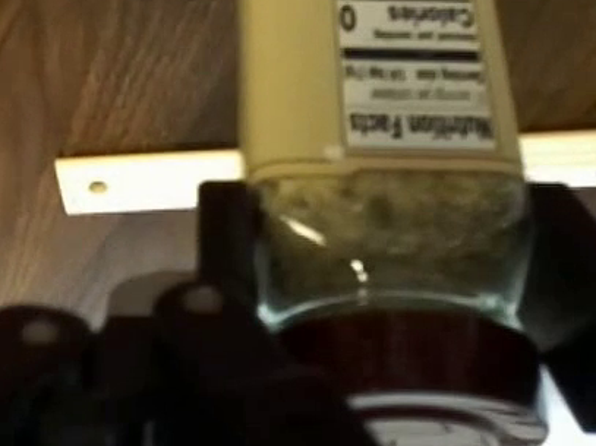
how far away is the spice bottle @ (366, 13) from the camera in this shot Approximately 16.5 centimeters.
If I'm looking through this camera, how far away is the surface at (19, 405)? Approximately 10.4 centimeters.
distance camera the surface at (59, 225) Approximately 43.5 centimeters.
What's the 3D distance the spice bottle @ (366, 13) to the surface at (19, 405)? Approximately 8.8 centimeters.
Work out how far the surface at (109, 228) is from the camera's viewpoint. Approximately 43.9 centimeters.
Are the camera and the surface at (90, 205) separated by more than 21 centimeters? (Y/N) Y.
